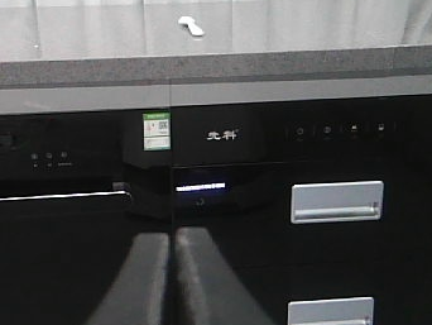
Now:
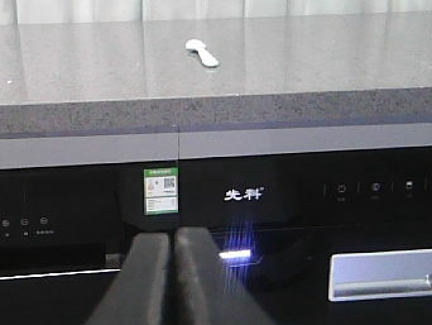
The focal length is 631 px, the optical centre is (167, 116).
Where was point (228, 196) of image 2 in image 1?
[209, 136]
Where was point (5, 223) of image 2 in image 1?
[34, 156]
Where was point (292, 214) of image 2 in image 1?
[261, 151]
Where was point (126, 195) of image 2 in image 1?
[129, 135]
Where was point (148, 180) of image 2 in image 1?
[146, 122]
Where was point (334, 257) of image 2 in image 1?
[294, 187]
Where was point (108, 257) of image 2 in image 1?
[114, 184]
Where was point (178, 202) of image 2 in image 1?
[170, 141]
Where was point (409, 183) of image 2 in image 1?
[354, 127]
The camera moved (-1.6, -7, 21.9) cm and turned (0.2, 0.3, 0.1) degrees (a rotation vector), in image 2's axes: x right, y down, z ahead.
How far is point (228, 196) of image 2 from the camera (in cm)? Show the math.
Match in image 1: (209, 136)
Lens distortion: small
Without the rotation = (209, 136) rotated by (-0.2, -0.3, -0.1) degrees = (206, 138)
Shift in y = 138 - 196 = -58 px
Pixels from centre = 138 - 116 = 22 px
Depth = (focal length * move down - pixels from centre * move ahead) / shift = (631 * (-7) - 22 * 21.9) / (-58) = (-4417 - 481.8) / (-58) = -4898.8 / (-58) = 84.5 cm
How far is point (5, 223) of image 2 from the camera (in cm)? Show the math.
Match in image 1: (34, 156)
Lens distortion: small
Without the rotation = (34, 156) rotated by (-0.2, -0.3, -0.1) degrees = (31, 158)
Shift in y = 158 - 223 = -65 px
Pixels from centre = 158 - 116 = 42 px
Depth = (focal length * move down - pixels from centre * move ahead) / shift = (631 * (-7) - 42 * 21.9) / (-65) = (-4417 - 919.8) / (-65) = -5336.8 / (-65) = 82.1 cm
